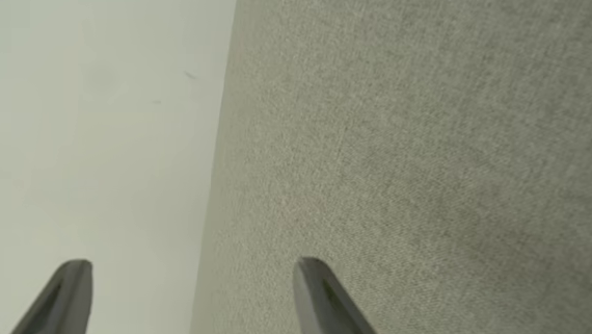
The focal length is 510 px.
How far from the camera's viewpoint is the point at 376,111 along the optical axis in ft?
0.60

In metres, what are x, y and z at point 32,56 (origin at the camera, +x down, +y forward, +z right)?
(-0.116, 0.499, -0.270)

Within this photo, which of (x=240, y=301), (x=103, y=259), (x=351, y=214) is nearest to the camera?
(x=351, y=214)

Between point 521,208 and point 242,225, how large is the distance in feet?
0.65

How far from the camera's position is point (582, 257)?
11.8 cm

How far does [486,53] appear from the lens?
14.2 cm

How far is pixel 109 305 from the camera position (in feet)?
2.17

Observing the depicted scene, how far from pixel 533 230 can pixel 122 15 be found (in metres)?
0.48

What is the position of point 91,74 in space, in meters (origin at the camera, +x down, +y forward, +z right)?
(-0.100, 0.526, -0.217)

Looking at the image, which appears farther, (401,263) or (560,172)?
(401,263)

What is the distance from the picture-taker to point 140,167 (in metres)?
0.59

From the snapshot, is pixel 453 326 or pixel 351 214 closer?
pixel 453 326

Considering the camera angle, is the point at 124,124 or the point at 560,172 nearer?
the point at 560,172

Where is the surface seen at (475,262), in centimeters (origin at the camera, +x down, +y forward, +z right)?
(2.6, 14.3, 4.7)

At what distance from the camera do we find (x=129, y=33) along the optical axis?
20.51 inches

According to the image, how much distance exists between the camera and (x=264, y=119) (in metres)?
0.28

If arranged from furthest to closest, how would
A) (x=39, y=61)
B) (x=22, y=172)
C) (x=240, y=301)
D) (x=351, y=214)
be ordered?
(x=22, y=172) > (x=39, y=61) > (x=240, y=301) > (x=351, y=214)

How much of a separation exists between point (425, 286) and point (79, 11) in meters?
0.47

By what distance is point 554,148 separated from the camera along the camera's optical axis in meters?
0.12

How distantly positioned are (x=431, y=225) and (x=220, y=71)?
44.7 cm

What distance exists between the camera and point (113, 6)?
505 mm

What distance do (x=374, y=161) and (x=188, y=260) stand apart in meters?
0.52

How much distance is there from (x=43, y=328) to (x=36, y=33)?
1.623 feet
